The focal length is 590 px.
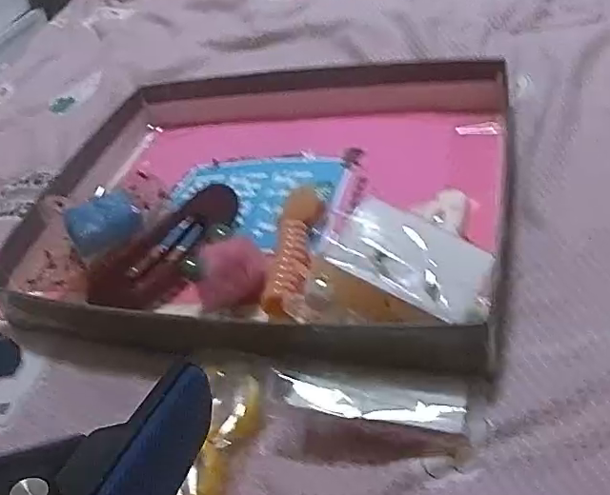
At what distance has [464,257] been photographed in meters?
0.242

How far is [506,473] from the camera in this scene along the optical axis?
0.200m

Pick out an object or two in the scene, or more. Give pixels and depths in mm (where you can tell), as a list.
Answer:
- yellow-ring bag (223, 440)
- flat clear packet (376, 402)
- box (261, 335): 253 mm

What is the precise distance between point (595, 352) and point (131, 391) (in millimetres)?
223

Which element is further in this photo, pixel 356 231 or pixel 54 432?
pixel 54 432

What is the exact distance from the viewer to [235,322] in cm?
25.2

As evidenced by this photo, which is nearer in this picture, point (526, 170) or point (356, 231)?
point (356, 231)

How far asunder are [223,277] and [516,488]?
0.170m

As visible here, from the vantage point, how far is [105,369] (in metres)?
0.300

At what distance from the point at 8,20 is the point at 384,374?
1691 mm

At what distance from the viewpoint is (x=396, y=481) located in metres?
0.212

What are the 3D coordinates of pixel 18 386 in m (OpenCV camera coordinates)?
(-0.171, 0.081, 0.307)

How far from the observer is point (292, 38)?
52.5 cm

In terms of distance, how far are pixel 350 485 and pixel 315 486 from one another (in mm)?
14

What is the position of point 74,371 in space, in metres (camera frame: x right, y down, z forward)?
(-0.131, 0.069, 0.305)

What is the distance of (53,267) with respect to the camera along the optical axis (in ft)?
1.084

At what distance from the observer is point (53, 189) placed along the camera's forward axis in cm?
39.4

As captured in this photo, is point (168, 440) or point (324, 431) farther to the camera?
point (324, 431)
